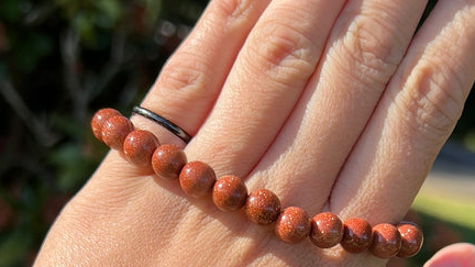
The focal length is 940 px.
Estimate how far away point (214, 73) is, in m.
0.24
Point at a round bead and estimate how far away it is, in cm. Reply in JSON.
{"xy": [140, 147], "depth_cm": 21.9}
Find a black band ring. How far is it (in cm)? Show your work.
Position in the image: (163, 122)
Edges: (134, 106), (190, 138)
Size in the image = √((190 - 134)² + (138 - 106)²) = 64 px
True size ≈ 1.6 cm
Distance from the camera = focal length · true size / size in the image = 940 · 1.6 / 64 = 23.5 cm
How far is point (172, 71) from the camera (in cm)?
23.6
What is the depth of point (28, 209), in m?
0.32
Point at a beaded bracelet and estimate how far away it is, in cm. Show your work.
Position in the image: (256, 200)
Edges: (91, 128), (411, 256)
Size in the image = √((411 - 91)² + (256 - 128)²) = 345 px
True size ≈ 7.9 cm
Distance from the camera = focal length · true size / size in the image = 940 · 7.9 / 345 = 21.5 cm
